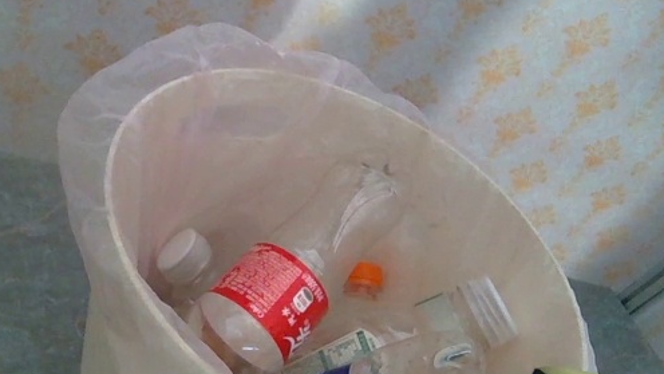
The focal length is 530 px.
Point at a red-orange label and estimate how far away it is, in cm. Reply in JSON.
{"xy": [271, 283], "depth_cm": 29.2}
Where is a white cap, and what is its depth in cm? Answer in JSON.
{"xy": [185, 256], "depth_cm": 37.8}
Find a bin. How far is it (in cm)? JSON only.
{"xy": [208, 132], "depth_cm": 34.9}
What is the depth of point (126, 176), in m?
0.250
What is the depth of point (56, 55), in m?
0.550
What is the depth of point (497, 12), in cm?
54.8
